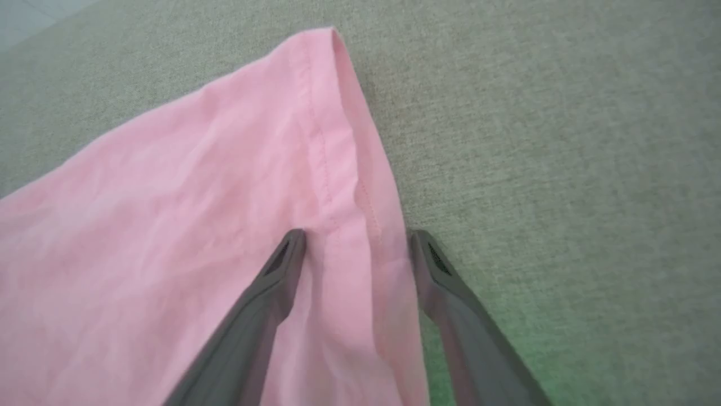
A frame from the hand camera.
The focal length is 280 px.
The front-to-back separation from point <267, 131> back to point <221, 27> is 2 inches.
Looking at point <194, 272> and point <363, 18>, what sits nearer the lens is point <194, 272>.
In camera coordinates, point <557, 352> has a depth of 3 inches.
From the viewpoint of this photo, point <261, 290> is 3 inches away.
